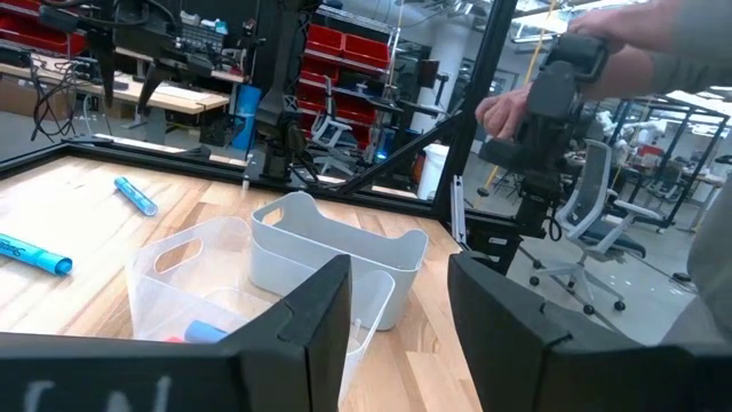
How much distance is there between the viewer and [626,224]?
253.1 centimetres

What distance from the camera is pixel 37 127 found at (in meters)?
1.653

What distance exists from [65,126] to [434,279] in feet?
6.447

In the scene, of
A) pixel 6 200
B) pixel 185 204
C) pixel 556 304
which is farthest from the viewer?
pixel 185 204

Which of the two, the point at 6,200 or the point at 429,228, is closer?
the point at 6,200

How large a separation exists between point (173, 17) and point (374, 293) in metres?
0.420

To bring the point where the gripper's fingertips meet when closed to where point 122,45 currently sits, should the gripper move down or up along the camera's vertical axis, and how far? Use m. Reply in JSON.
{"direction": "up", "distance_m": 0.214}

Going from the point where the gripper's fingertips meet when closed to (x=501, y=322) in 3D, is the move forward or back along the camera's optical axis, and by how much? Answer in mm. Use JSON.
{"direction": "back", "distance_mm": 36}

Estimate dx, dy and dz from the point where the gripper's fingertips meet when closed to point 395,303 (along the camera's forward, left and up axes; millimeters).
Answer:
(267, -17, -77)

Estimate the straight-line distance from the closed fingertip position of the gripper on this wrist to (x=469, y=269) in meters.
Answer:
0.023

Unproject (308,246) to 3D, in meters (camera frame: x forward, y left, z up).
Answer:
(0.377, 0.062, -0.038)

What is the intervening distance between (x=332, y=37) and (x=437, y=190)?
369.4 cm

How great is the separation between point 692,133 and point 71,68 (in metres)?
5.292

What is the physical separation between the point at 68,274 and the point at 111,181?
0.923 ft

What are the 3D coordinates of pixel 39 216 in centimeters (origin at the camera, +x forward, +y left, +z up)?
(44.8, 40.3, -0.9)

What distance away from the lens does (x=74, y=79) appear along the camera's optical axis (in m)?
1.636

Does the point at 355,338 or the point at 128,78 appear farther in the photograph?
the point at 128,78

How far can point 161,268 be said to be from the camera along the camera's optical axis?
0.413 metres

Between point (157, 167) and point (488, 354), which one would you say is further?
point (157, 167)

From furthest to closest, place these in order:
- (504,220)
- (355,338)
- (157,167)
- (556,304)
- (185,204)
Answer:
(504,220) > (157,167) > (185,204) > (355,338) > (556,304)

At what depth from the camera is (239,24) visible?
13.288 feet

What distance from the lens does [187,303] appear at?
277mm

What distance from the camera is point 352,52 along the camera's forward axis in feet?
13.228

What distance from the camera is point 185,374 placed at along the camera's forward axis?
3.6cm

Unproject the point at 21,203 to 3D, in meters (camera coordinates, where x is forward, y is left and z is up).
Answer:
(0.466, 0.442, 0.008)

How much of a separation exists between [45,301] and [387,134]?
357.3cm

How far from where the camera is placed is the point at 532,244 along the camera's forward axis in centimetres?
349.8
